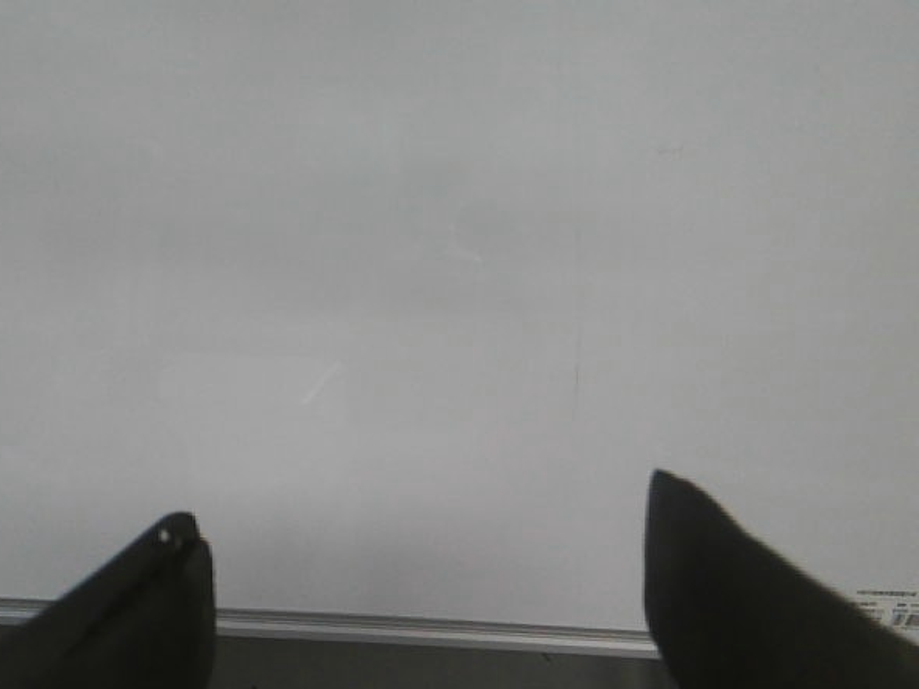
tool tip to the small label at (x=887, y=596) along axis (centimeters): 21.5
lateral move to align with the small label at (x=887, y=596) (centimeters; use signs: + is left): -22.5
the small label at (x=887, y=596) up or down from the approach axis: down
